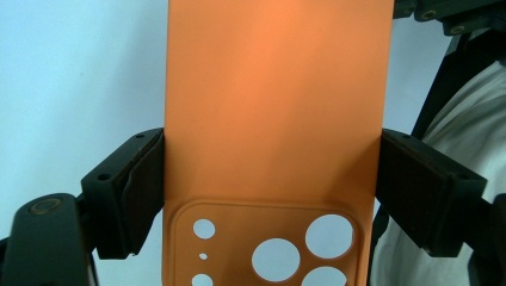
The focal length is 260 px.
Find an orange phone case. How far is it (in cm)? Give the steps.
Pixel: (276, 62)
Edges: (166, 141), (378, 144)
Span in pixels = sqrt((378 - 166)^2 + (144 - 141)^2) = 212 px
Physical span ≈ 6.9 cm
Depth = focal length * physical span / span in pixels = 260 * 6.9 / 212 = 8.5 cm
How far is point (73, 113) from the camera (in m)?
0.19
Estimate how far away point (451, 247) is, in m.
0.06
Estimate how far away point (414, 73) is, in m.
0.22
